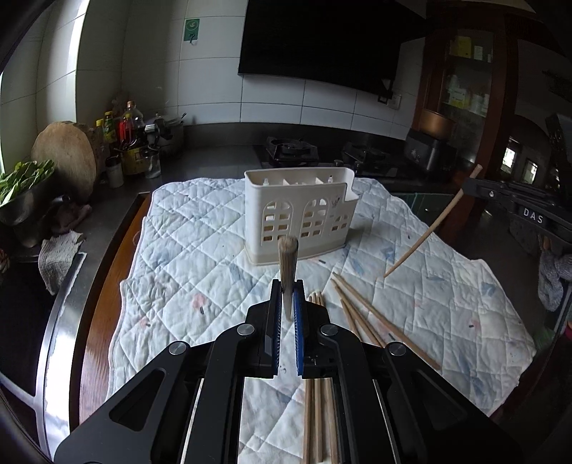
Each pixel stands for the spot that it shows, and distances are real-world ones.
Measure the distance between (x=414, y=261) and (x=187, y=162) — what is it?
2.819 ft

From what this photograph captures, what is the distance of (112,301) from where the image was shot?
0.848ft

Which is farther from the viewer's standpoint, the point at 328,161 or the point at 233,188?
the point at 328,161

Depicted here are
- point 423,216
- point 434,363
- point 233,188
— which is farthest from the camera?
point 423,216

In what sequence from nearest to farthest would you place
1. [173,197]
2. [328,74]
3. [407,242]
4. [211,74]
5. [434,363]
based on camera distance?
[434,363] < [407,242] < [173,197] < [211,74] < [328,74]

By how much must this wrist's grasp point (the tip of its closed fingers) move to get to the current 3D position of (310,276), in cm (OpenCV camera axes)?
(3.6, 3.9, 22.4)

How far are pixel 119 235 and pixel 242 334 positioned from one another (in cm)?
52.9

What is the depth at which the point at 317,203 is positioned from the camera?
0.33m

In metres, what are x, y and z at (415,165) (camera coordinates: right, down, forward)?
(0.717, -0.367, 1.056)

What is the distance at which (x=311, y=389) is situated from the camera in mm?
200

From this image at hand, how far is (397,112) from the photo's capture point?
1.20 metres

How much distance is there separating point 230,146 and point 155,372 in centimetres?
111.3

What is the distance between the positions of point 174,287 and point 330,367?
1.013 ft

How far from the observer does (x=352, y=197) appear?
38.4 centimetres

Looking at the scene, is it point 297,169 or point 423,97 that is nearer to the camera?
point 297,169

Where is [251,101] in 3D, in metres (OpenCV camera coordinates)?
(-0.189, -0.659, 0.979)

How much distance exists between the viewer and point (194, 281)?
317mm

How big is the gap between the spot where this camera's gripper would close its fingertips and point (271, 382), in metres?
0.16

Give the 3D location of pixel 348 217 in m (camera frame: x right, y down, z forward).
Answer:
(0.108, -0.023, 0.387)

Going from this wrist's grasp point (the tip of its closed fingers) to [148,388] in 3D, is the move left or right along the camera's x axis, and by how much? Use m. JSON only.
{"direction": "left", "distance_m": 0.041}

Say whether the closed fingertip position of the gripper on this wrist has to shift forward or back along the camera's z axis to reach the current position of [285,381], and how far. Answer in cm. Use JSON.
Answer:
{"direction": "forward", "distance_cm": 7.9}

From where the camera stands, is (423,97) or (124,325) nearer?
(124,325)

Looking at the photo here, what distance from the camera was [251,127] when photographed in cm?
104.1

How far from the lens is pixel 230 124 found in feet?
3.27

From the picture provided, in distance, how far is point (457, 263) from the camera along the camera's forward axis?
407mm

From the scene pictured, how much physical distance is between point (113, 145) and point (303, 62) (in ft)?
3.04

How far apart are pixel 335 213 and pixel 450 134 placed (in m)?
1.12
